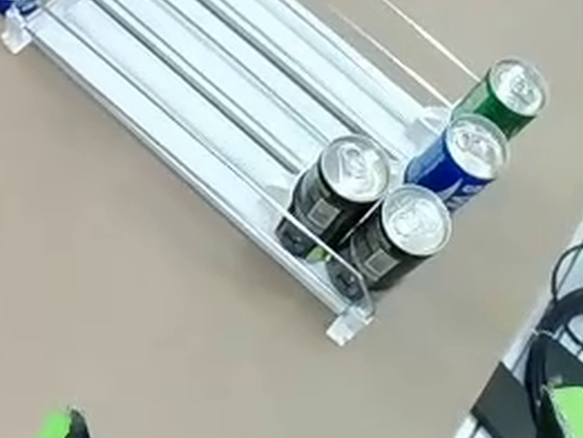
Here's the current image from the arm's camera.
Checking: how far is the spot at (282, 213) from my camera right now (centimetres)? 63.3
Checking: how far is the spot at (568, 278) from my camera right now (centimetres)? 91.2
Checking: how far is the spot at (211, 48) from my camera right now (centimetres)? 69.6
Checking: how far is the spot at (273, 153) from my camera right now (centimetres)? 67.5
